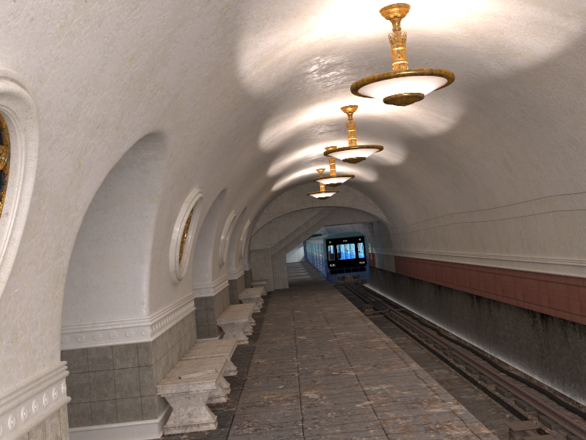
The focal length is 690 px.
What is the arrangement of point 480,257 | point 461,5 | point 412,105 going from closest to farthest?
1. point 461,5
2. point 412,105
3. point 480,257

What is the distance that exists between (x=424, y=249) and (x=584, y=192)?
11.8 m

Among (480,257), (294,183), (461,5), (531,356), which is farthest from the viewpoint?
(294,183)

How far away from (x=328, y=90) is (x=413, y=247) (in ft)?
43.5

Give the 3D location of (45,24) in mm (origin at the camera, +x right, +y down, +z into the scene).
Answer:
(-1048, -829, 2931)

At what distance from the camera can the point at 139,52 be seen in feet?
13.6

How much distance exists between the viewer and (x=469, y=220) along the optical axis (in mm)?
14758

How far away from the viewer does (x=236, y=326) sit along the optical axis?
43.4 feet

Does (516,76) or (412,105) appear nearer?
(516,76)

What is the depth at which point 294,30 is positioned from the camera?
6330mm

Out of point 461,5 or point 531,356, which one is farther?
point 531,356

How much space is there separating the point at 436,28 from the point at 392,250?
783 inches

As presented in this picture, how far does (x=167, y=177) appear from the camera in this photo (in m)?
6.77

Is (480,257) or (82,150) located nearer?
(82,150)

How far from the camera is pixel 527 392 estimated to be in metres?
10.5

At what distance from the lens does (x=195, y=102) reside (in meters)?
6.09

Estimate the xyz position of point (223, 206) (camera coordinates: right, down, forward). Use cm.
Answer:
(-127, -24, 1271)

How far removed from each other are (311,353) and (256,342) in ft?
7.33

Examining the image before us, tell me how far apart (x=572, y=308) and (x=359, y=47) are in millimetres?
5209

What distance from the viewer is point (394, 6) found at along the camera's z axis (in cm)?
643

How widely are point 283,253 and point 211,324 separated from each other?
15.1 m

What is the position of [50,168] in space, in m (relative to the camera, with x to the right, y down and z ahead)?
(-1.30, -0.27, 3.73)

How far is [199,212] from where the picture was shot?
9.20 meters
